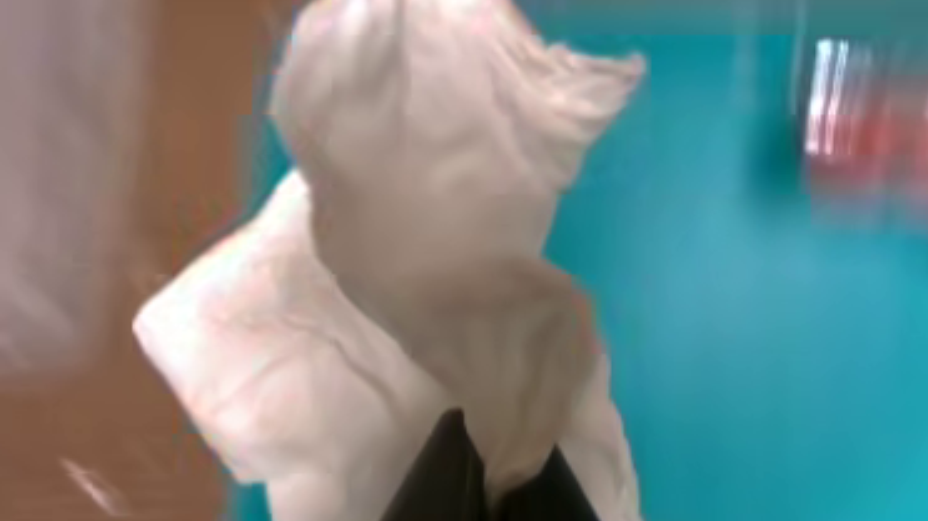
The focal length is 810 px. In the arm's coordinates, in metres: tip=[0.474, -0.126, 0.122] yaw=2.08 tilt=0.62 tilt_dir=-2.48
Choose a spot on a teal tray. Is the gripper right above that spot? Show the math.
Teal tray: at (899, 464)
Spot straight below the gripper: (537, 365)
Error right in the image: about 0.092 m
Error up in the image: about -0.023 m
Image right, in the arm's axes = (cos(yaw), sin(yaw)) = (cos(2.08), sin(2.08)) = (-0.487, 0.873)
Image up, in the arm's axes = (-sin(yaw), cos(yaw)) = (-0.873, -0.487)
Move = error right * image right + error up * image up = 0.092 * (-0.487, 0.873) + (-0.023) * (-0.873, -0.487) = (-0.025, 0.092) m
Goal = tip + move = (0.474, -0.126) + (-0.025, 0.092) = (0.449, -0.034) m
Length of the move = sqrt((-0.025)^2 + 0.092^2) = 0.095 m
Lined up (within 0.02 m)? 0.095 >= 0.02, so no
